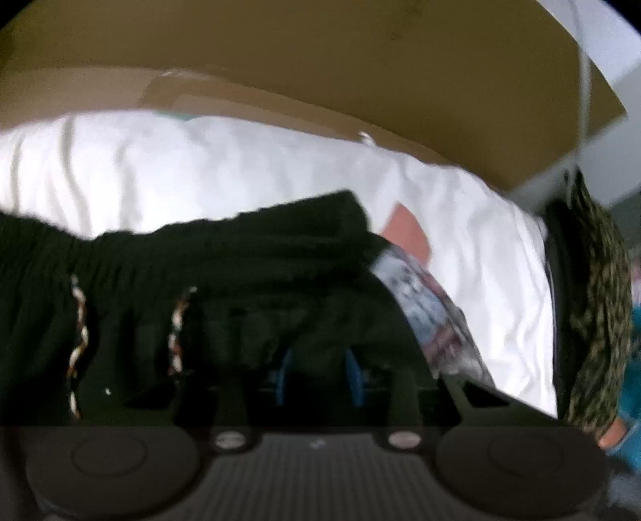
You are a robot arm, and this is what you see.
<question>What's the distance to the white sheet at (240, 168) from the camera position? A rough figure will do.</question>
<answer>approx. 19cm</answer>
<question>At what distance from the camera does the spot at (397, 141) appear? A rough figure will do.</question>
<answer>approx. 27cm</answer>
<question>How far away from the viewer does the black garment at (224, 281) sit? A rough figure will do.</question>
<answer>approx. 13cm</answer>
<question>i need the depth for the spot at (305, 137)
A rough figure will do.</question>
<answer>approx. 22cm</answer>
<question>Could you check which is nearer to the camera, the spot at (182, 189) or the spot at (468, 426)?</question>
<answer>the spot at (468, 426)</answer>
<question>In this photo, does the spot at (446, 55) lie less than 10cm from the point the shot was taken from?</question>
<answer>nope</answer>
